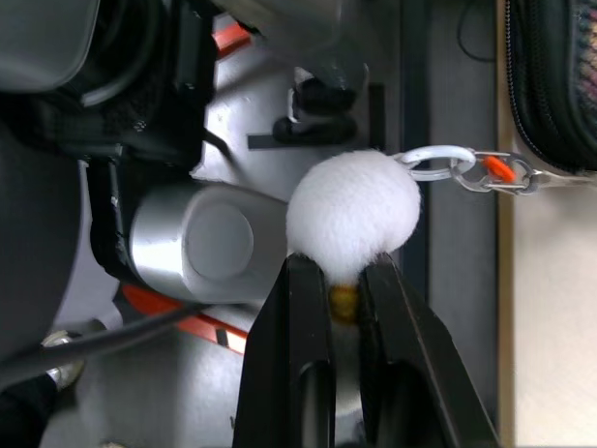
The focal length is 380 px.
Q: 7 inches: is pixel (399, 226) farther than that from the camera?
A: no
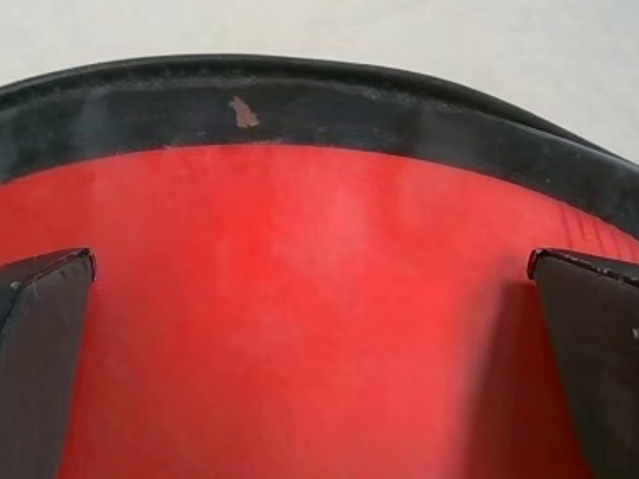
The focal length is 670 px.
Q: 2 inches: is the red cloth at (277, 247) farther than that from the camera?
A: yes
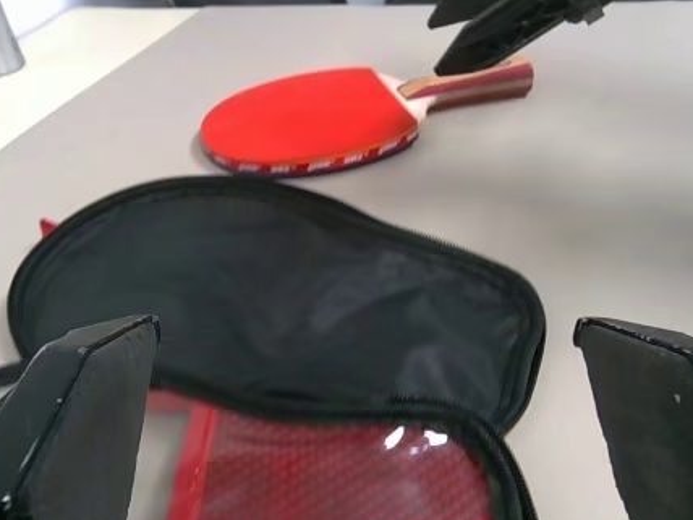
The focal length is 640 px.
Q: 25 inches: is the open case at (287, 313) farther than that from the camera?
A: no
